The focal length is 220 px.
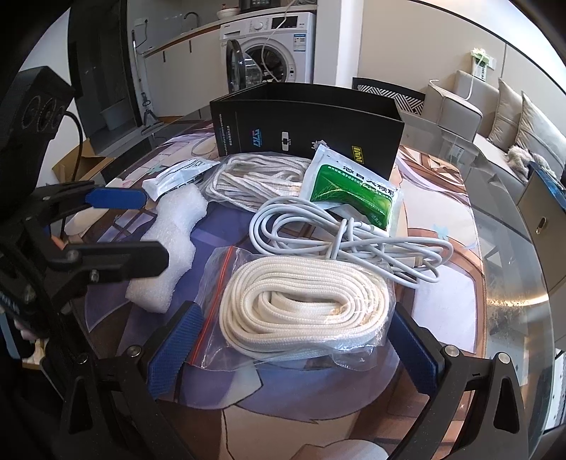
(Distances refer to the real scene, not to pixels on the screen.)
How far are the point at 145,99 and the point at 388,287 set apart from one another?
2.539m

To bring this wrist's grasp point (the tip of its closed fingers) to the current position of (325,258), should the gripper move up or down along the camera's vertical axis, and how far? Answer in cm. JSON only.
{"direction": "up", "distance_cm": 2.9}

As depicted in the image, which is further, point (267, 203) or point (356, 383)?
point (267, 203)

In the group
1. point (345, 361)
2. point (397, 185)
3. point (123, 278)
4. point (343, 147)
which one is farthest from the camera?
point (397, 185)

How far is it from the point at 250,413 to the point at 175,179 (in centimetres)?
20.1

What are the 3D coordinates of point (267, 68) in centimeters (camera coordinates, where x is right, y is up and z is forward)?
(-15.2, 102.4, 94.5)

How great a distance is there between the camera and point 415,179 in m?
0.211

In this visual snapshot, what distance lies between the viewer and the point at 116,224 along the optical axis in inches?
6.46

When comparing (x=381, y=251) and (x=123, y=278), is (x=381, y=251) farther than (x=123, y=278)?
Yes

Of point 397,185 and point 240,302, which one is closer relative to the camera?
point 240,302

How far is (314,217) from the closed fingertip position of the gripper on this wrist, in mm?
55

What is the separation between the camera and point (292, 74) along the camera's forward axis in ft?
3.023

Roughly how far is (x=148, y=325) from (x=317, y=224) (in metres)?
0.126

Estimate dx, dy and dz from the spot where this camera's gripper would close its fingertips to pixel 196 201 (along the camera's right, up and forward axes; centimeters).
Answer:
(-7.1, 6.8, 1.4)

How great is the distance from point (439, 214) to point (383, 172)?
73mm

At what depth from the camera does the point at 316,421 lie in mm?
79

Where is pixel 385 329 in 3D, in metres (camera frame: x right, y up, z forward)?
(0.045, -0.042, 0.094)

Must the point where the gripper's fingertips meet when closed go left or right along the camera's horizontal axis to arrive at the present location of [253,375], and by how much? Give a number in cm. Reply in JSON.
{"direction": "left", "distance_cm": 2.2}

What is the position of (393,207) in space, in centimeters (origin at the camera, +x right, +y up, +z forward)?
(8.0, 3.0, 15.9)

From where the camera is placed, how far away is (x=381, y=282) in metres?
0.102

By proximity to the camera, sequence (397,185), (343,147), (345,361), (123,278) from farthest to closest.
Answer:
1. (397,185)
2. (343,147)
3. (345,361)
4. (123,278)

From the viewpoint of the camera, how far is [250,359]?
10.0 cm

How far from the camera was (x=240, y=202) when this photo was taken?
165 millimetres

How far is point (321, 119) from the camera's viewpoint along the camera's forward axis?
15.3 centimetres

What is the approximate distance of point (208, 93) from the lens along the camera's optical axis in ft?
4.301

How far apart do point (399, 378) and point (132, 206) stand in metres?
0.238

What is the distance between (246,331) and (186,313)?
0.099 ft
